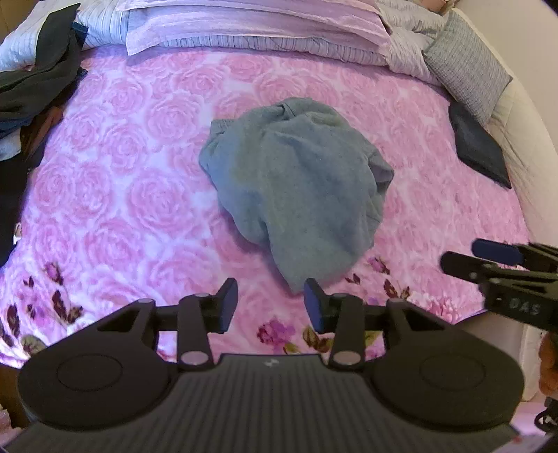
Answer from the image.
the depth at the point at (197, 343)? about 6.8 cm
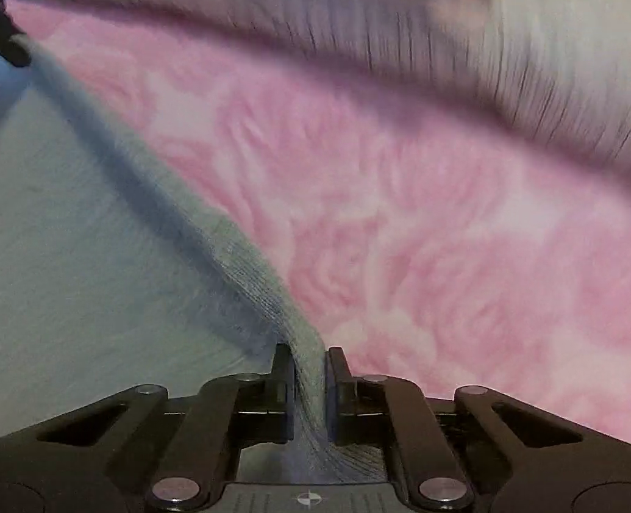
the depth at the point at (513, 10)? about 29.4 cm
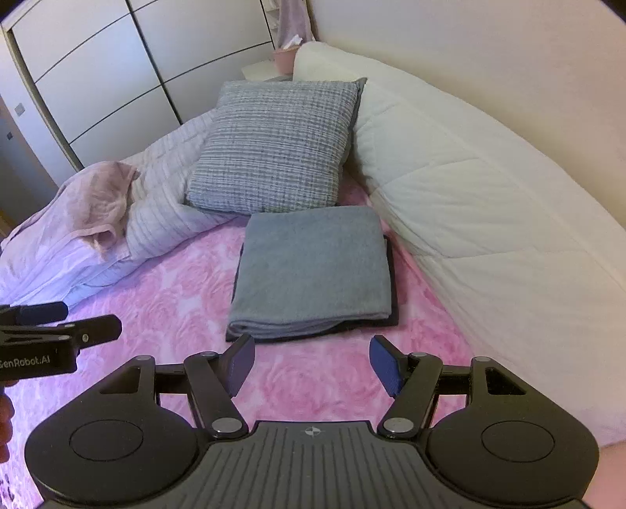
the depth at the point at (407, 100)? about 49.6 cm
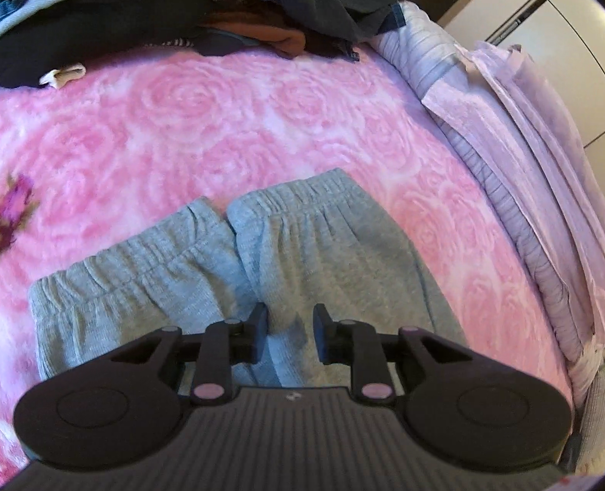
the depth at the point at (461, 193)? about 39.8 cm
